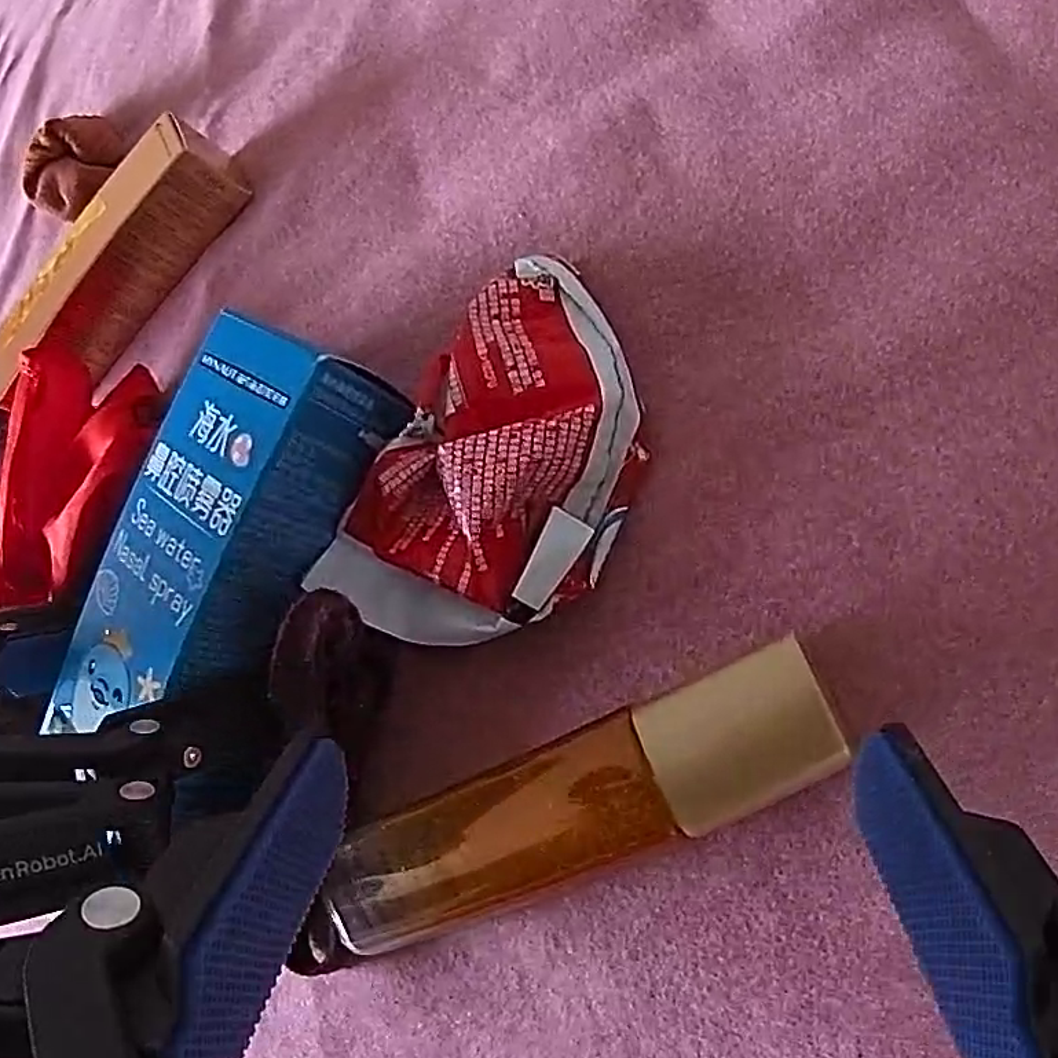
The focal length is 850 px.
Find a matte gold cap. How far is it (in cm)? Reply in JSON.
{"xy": [750, 735], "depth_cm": 14.8}
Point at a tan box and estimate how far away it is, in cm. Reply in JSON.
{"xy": [169, 201], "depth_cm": 24.9}
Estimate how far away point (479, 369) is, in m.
0.185
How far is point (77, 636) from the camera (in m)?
0.193
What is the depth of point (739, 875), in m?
0.166
